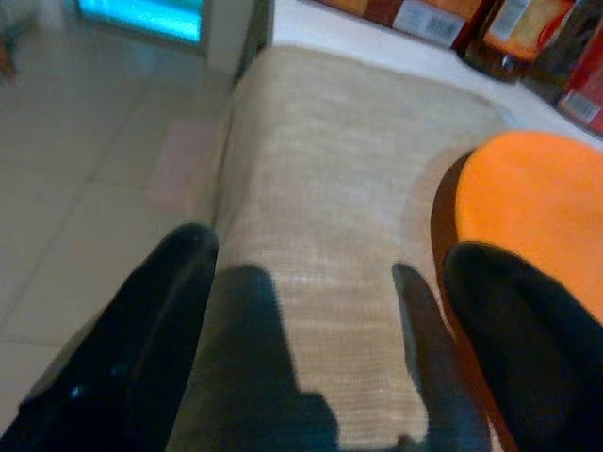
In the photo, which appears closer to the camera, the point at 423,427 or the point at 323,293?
the point at 423,427

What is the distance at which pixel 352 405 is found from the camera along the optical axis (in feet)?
0.295

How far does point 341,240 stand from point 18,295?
3.238 ft

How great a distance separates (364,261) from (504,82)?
0.320 metres

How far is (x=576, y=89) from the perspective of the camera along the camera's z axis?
0.322 metres

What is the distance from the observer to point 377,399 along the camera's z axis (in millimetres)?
92

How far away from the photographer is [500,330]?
79mm

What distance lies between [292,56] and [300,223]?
0.150 m

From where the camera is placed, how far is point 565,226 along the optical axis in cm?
17.4

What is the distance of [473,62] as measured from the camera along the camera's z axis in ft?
1.168

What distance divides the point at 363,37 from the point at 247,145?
0.213m

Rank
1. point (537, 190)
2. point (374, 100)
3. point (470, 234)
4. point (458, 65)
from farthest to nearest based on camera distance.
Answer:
point (458, 65), point (374, 100), point (537, 190), point (470, 234)

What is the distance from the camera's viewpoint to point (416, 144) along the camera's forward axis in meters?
0.196

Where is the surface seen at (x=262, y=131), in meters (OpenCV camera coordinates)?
(-0.020, -0.042, 0.173)

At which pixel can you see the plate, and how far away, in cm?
(538,198), 18.4 cm

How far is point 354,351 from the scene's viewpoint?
10.0 cm

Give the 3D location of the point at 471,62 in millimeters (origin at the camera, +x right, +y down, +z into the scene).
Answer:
(156, -153, 358)

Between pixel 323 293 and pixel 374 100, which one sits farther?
pixel 374 100
